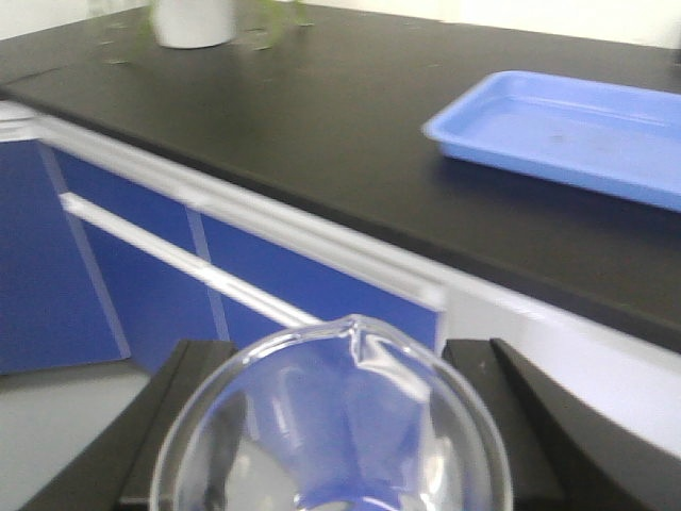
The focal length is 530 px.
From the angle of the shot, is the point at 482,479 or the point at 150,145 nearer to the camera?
the point at 482,479

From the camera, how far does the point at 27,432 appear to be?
1222mm

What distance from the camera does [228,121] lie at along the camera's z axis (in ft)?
2.286

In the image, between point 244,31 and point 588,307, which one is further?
point 244,31

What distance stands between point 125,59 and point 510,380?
102.2 cm

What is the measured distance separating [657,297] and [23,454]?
4.253ft

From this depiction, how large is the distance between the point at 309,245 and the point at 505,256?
0.811 ft

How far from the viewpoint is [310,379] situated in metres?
0.113

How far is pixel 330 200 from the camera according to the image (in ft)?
1.706

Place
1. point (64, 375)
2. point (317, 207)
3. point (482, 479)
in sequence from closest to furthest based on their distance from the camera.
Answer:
1. point (482, 479)
2. point (317, 207)
3. point (64, 375)

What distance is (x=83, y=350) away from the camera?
4.057 ft

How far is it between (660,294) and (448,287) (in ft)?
0.567

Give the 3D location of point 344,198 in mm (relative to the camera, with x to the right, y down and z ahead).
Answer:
(2, -41, 523)

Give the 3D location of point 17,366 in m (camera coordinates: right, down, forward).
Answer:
(-0.756, 0.295, 1.234)

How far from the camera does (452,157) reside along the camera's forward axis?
0.580 m

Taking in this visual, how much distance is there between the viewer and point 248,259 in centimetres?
71.8

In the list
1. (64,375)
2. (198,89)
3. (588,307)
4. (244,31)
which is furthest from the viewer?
(64,375)

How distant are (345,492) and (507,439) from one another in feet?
0.143

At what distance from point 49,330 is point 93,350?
0.106 meters

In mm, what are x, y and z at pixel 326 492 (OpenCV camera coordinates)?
(-4, 55, 116)

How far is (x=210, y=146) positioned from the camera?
0.637m

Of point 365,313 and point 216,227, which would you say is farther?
point 216,227

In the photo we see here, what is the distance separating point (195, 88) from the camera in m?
0.810
